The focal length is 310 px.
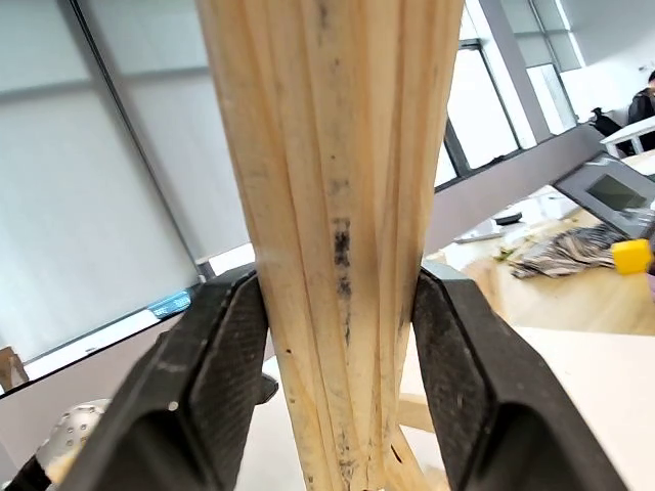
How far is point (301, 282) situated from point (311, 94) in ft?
0.132

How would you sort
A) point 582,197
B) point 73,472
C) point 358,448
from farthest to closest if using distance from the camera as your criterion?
point 582,197 > point 358,448 > point 73,472

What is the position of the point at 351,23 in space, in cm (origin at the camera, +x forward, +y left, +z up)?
(5.2, -0.3, 3.9)

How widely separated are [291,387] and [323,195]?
6.3 centimetres

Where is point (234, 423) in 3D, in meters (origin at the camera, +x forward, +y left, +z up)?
(0.068, 0.022, -0.037)

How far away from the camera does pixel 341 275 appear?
0.235 feet

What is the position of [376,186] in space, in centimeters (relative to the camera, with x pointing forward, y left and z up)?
(6.4, -0.9, 1.4)

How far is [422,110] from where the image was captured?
62 millimetres

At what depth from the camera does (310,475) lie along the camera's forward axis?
0.115 metres

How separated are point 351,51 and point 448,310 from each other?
5.3 cm

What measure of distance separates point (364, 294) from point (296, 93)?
46mm

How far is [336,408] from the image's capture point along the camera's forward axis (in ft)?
0.313

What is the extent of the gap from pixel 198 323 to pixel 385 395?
2.53 inches

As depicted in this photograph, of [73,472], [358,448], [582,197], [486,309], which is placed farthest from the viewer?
[582,197]

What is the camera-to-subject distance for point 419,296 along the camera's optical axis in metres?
0.085

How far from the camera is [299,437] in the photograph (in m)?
0.107

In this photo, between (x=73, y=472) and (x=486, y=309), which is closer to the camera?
(x=73, y=472)

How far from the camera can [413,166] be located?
66mm

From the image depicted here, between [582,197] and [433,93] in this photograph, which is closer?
[433,93]

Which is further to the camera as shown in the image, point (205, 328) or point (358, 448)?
point (358, 448)

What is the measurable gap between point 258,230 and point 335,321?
0.030 metres

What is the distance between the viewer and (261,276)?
78 mm

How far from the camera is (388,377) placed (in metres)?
0.096
